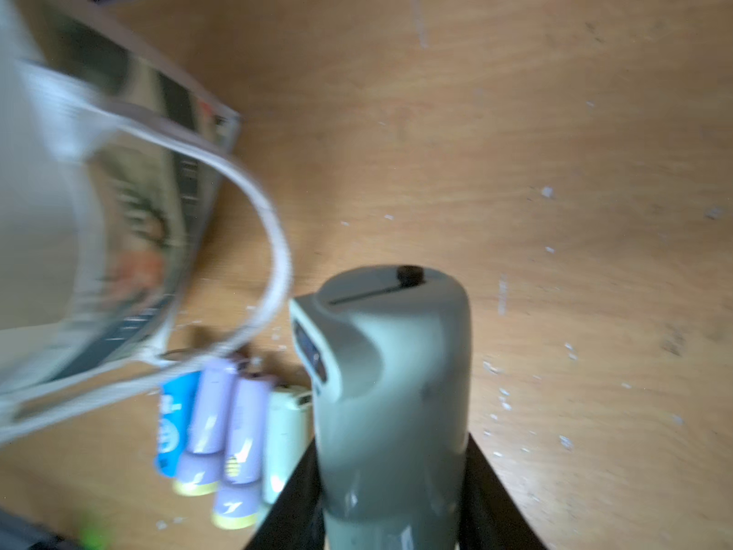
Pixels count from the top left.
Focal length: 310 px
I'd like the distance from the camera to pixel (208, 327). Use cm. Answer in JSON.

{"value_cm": 36.0}

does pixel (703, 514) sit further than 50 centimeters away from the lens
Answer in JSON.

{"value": false}

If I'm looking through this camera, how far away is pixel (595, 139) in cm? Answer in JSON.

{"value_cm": 24.0}

